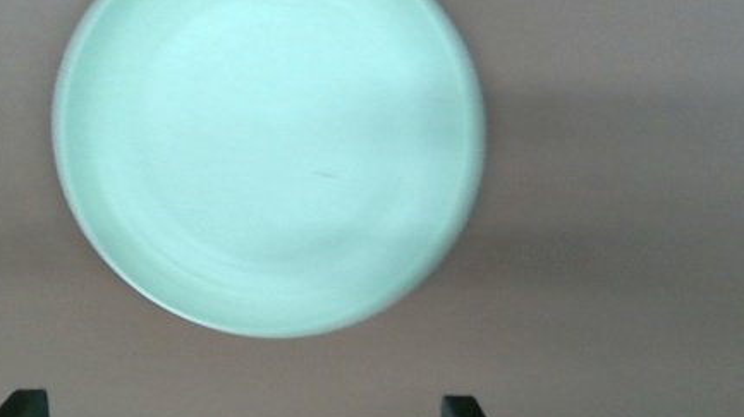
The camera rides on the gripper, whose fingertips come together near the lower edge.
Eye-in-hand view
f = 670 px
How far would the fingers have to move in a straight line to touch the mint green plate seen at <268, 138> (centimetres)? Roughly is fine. 23
